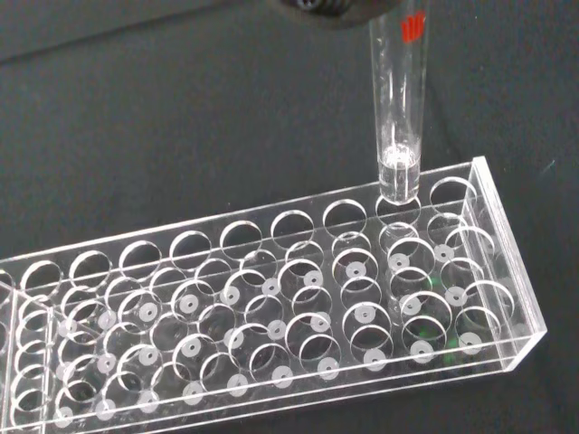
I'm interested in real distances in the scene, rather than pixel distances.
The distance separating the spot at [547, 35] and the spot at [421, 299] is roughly twenty centimetres.
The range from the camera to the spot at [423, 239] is thirty centimetres.
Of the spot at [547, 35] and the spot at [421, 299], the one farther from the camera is the spot at [547, 35].
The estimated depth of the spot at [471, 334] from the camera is twenty-eight centimetres.
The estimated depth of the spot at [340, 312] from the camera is twenty-nine centimetres.
